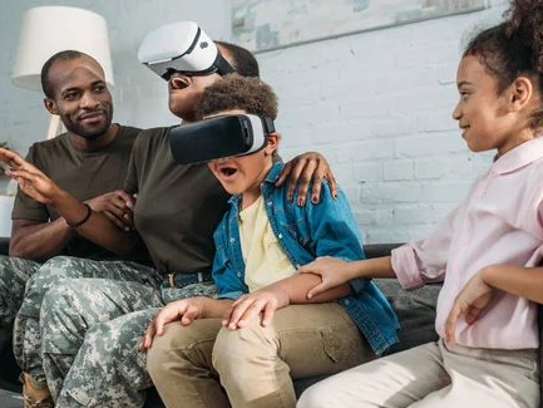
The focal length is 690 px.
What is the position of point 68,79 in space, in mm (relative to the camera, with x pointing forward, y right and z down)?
(1901, -549, -336)

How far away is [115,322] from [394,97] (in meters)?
1.19

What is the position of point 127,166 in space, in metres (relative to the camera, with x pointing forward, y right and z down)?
(1.92, -0.40, -0.10)

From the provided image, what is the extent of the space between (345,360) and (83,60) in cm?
122

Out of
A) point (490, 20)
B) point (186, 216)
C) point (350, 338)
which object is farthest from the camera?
point (490, 20)

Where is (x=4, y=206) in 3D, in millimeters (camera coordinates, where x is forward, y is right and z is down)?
(2900, -1096, 11)

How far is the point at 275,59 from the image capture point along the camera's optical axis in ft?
7.96

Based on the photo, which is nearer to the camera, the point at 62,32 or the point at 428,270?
the point at 428,270

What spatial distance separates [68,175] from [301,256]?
93 centimetres

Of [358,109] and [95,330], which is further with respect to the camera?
[358,109]

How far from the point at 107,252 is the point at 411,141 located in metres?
0.95

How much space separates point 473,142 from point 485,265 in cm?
19

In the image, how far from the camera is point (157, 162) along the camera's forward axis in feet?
5.39

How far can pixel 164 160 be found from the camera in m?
1.63

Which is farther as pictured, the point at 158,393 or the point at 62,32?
the point at 62,32

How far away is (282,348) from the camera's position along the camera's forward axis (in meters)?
1.09

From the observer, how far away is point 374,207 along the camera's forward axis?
2.16m

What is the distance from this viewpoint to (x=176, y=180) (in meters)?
1.59

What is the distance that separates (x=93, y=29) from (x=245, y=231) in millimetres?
1613

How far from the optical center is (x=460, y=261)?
38.1 inches

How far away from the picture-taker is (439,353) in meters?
1.02

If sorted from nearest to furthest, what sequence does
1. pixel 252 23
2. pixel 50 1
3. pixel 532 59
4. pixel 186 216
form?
pixel 532 59
pixel 186 216
pixel 252 23
pixel 50 1

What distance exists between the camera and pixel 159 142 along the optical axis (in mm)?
1685
